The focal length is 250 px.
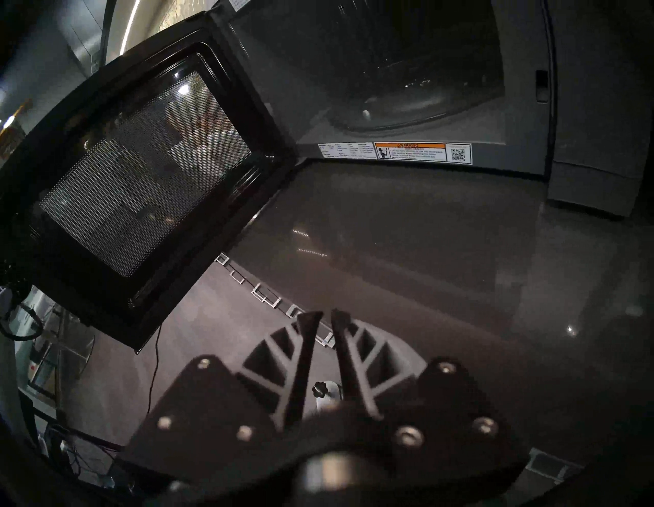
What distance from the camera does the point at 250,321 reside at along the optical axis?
4.908 feet

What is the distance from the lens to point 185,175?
0.348 m

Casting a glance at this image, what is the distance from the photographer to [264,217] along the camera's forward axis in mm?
428

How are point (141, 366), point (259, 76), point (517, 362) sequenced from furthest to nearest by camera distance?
point (141, 366) > point (259, 76) > point (517, 362)

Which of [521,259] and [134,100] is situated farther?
[134,100]

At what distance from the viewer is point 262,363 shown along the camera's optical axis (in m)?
0.081

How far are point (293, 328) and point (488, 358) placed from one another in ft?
0.503

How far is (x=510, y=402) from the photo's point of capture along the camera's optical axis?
0.140 meters

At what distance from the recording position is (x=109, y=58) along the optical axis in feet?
3.316

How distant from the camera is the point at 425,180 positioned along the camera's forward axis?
313 mm

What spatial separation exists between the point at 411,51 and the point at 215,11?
41.8cm

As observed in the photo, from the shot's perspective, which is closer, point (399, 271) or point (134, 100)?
point (399, 271)

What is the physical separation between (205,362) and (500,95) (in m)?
0.400

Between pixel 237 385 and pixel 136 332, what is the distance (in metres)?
0.361

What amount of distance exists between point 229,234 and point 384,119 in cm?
29.7

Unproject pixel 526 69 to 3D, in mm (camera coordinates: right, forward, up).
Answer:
(169, 162, 148)

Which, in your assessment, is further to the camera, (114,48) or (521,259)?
(114,48)

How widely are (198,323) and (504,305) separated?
75.34 inches

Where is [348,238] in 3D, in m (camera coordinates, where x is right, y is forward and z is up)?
(0.031, 0.306, 0.012)

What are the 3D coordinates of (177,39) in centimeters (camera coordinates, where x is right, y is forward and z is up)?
(-20.0, 27.8, 28.4)

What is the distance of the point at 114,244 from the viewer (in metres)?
0.297

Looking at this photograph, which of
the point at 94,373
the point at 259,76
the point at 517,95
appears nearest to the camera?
the point at 517,95

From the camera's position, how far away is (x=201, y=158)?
0.360 m
